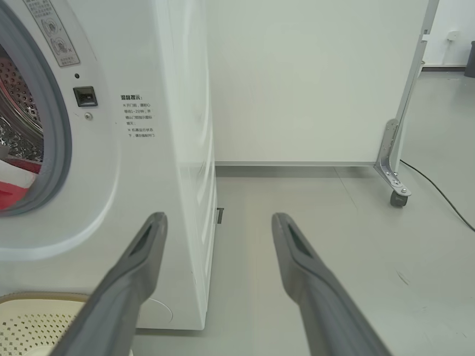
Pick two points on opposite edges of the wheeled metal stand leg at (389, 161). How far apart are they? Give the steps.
Physical size ≈ 25.2 cm
Endpoints: (384, 132), (397, 206)
Size in the image = √((397 − 384)² + (206 − 132)²) = 75 px
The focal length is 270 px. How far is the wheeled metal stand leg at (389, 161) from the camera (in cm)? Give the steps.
Distance from the camera = focal length × physical size / size in the image = 270 × 25.2 / 75 = 90.7 cm
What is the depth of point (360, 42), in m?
0.730
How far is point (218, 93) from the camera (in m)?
0.843
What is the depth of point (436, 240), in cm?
70.7
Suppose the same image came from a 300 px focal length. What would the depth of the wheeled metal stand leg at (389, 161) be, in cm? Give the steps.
Distance from the camera = focal length × physical size / size in the image = 300 × 25.2 / 75 = 100.8 cm
